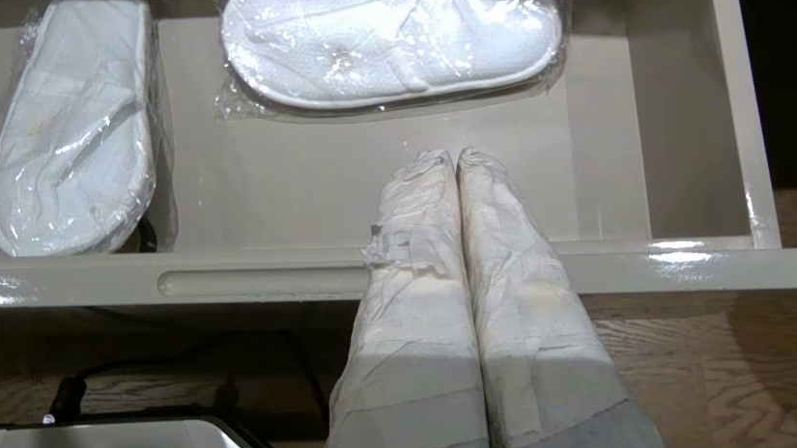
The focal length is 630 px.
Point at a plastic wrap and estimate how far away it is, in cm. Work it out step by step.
Location: (361, 37)
Opposite edges: (221, 35), (569, 15)
Size in the image = √((569 - 221)² + (35 - 15)²) = 349 px
Actual size ≈ 28.8 cm
Depth = focal length · actual size / size in the image = 630 · 28.8 / 349 = 52.0 cm
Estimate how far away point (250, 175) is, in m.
0.53
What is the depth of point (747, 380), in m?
0.84
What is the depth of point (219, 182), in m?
0.53
